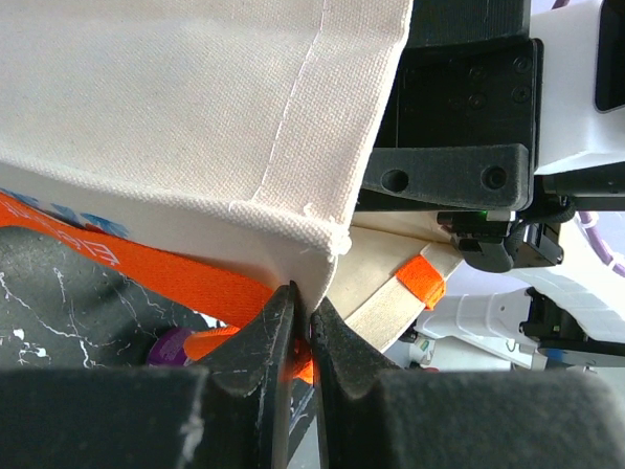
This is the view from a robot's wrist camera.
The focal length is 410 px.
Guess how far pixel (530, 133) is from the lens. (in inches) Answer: 6
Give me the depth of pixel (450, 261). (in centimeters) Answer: 31
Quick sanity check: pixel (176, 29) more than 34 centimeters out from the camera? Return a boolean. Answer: false
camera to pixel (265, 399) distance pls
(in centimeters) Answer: 7
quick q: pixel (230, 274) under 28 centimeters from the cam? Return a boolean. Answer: true
